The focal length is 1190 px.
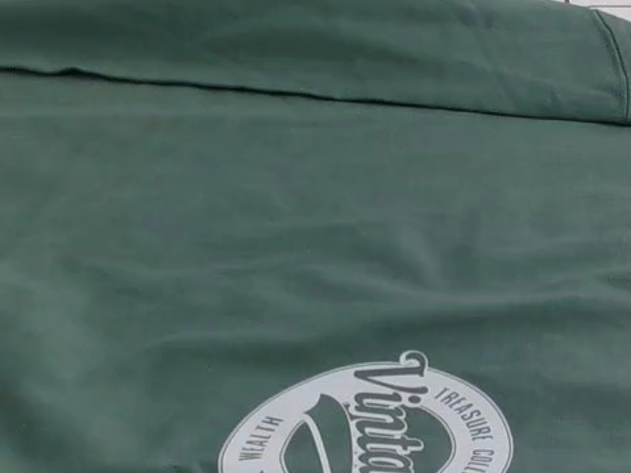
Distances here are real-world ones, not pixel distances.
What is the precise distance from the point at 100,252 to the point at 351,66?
159 millimetres

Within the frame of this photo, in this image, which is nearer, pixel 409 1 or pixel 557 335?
pixel 557 335

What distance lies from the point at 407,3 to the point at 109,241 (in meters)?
0.190

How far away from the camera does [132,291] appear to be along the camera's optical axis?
41.0cm

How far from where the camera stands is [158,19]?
22.12 inches

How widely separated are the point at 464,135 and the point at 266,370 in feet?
0.549

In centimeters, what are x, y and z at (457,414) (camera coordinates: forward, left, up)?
(34.2, -4.0, -5.1)

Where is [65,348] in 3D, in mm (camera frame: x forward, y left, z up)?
(386, 75, -35)

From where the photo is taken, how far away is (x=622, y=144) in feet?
1.557

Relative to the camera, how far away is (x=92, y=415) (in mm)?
357

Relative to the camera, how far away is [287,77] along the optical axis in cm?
54.5

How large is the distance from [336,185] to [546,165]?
0.082 m

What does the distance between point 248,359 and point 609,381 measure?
11.0 centimetres

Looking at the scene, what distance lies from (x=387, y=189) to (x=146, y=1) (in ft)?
0.549

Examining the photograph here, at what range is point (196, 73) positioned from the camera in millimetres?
556

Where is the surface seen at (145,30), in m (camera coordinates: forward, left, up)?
(0.563, 0.073, 0.091)

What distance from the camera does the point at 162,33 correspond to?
56.2 centimetres

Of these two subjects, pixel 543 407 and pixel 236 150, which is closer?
pixel 543 407

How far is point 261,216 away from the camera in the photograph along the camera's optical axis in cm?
44.9

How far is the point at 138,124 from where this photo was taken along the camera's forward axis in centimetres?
52.2
